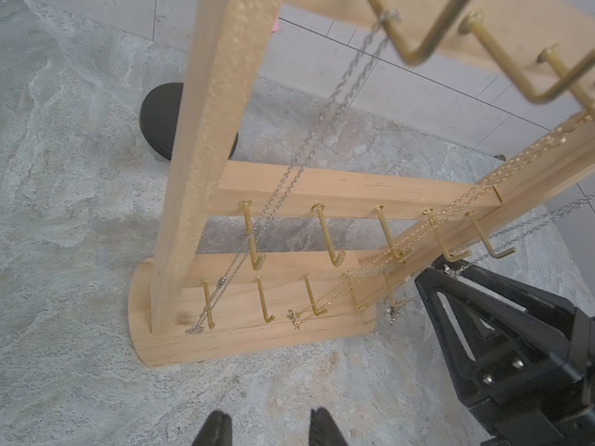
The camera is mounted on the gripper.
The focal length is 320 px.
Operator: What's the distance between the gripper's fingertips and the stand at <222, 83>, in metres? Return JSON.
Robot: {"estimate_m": 0.089}
